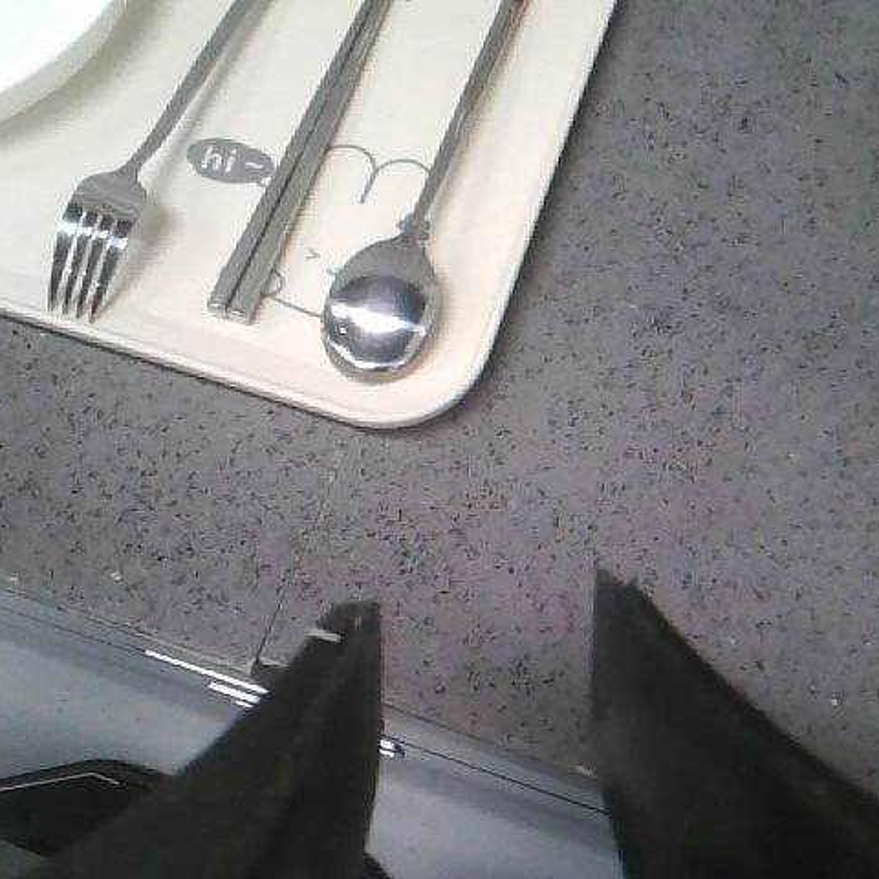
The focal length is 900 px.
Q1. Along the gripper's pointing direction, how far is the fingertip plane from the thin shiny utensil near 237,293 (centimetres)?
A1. Estimated 19.9 centimetres.

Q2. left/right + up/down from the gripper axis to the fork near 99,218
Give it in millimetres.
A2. The sideways and vertical offset from the gripper's axis to the fork near 99,218 is 128 millimetres left and 27 millimetres up.

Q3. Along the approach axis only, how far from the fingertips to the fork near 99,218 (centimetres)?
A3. The fork near 99,218 is 20.5 centimetres ahead.

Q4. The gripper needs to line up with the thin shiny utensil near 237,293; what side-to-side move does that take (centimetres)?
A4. Roughly 8.4 centimetres left for the thin shiny utensil near 237,293.

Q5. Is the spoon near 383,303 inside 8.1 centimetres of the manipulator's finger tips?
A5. no

